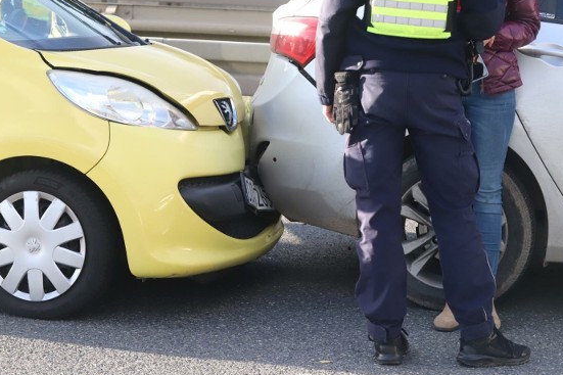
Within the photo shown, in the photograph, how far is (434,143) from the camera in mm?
8492

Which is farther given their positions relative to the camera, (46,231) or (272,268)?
(272,268)

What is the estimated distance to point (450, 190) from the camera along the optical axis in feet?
28.2

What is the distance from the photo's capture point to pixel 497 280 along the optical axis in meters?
9.85

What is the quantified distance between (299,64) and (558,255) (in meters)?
1.28

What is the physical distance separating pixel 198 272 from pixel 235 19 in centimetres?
1056

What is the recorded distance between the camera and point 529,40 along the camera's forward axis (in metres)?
9.05

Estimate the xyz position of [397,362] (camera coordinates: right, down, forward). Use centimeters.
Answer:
(41, 62, 881)

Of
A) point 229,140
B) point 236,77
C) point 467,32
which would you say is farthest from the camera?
point 236,77

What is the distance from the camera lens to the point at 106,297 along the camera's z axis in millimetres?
10258

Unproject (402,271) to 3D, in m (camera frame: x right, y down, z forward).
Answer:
(0.42, 0.29, 8.71)

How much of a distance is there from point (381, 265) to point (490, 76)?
2.92ft

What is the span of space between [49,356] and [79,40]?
187 cm

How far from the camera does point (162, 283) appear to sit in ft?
35.4

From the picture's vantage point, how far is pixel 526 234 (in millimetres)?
9705

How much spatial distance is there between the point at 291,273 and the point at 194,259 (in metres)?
1.80

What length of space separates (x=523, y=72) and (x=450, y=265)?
39.2 inches

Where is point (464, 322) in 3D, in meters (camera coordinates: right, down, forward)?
(0.65, 0.48, 8.83)

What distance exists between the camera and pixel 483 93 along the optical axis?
912 centimetres

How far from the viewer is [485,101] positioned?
9.15m

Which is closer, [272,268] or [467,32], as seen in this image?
[467,32]

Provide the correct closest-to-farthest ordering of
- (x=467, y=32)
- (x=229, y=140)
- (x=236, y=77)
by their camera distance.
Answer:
(x=467, y=32) → (x=229, y=140) → (x=236, y=77)

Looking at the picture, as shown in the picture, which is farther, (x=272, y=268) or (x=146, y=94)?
(x=272, y=268)
